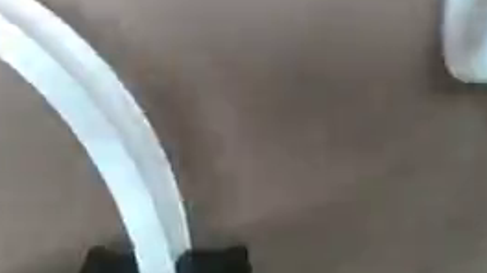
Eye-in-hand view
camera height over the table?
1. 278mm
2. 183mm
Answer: 2. 183mm
